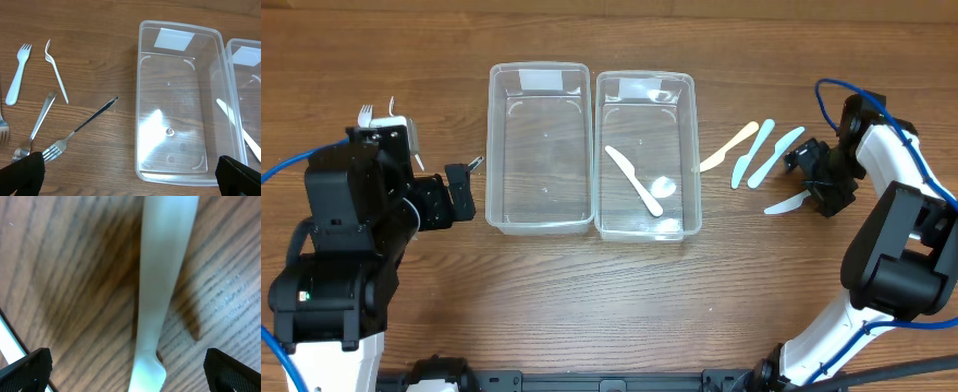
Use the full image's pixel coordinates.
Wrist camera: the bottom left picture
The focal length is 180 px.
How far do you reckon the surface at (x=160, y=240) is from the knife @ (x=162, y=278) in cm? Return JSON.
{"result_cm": 2}
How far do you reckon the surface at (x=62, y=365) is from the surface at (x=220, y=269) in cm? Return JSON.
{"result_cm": 12}
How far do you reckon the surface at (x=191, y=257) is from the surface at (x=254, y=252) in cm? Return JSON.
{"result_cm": 3}
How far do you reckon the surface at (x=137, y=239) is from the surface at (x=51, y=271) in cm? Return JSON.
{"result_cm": 5}
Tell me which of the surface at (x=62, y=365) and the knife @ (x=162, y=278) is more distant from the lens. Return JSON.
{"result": "surface at (x=62, y=365)"}
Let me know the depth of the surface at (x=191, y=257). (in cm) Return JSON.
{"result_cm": 9}
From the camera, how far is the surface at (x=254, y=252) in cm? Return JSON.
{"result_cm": 8}
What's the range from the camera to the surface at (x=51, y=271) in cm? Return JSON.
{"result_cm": 9}
